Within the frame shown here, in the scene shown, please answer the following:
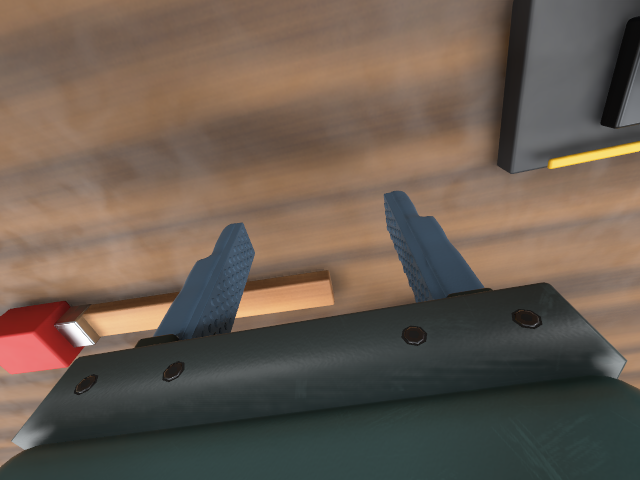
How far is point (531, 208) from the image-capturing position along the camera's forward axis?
0.708 ft

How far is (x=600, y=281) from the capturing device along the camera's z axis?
25.3 cm

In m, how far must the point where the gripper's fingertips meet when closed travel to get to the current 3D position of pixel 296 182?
0.06

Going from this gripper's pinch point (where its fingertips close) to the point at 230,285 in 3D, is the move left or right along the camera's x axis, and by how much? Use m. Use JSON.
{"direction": "left", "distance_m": 0.035}

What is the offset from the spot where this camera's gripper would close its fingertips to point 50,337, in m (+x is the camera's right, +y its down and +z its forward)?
(-0.215, 0.086, 0.087)

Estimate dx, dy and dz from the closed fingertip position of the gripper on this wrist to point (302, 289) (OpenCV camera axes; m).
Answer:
(-0.012, 0.047, 0.084)

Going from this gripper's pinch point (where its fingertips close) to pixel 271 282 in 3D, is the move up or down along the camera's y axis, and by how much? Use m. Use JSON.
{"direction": "down", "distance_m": 0.042}

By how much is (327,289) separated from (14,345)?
0.825ft

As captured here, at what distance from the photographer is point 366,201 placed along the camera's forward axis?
0.21 metres

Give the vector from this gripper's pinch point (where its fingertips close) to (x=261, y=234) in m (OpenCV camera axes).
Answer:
(-0.042, 0.004, 0.073)

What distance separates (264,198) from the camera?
21.0cm

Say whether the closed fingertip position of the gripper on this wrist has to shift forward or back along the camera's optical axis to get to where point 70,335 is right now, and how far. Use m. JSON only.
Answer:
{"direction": "forward", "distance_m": 0.098}

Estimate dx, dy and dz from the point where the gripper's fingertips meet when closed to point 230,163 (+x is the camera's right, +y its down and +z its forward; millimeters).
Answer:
(-57, -43, 44)

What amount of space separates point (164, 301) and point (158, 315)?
0.051 ft

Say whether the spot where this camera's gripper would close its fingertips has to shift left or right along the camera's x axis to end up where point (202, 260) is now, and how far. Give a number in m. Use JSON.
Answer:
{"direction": "left", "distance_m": 0.047}

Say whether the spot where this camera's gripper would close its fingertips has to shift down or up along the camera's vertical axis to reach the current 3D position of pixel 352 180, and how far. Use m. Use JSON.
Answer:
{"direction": "up", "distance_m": 0.033}

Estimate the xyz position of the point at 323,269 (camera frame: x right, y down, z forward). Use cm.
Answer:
(0.3, 2.4, 24.3)

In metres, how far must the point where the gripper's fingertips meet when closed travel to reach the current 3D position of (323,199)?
0.06

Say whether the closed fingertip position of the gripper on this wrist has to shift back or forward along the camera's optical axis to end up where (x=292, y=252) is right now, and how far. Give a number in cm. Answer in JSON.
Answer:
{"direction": "forward", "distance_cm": 8.2}
